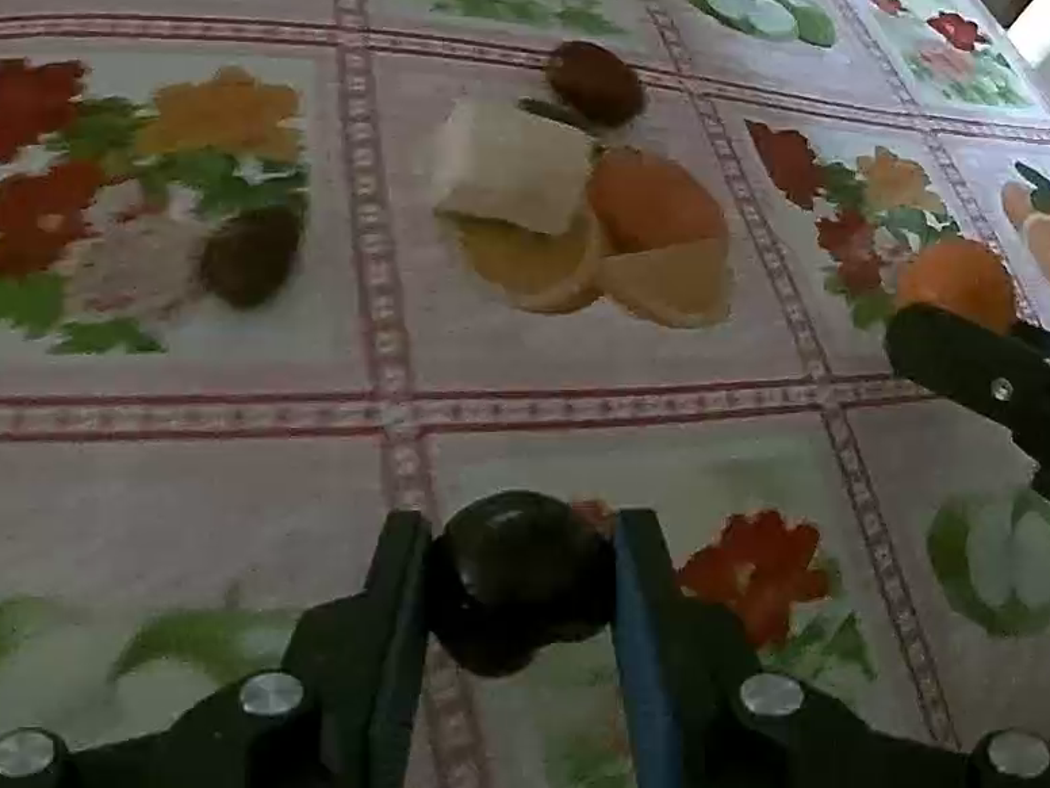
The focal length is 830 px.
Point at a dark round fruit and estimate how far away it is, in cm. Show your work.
Position in the image: (585, 73)
Edges: (552, 49), (636, 114)
Span in pixels = √((636 - 552)² + (114 - 49)²) = 106 px
Physical span ≈ 3.2 cm
Distance from the camera = focal length × physical span / span in pixels = 830 × 3.2 / 106 = 25.1 cm
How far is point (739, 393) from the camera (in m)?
0.211
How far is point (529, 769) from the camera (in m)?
0.142
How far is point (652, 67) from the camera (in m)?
0.281
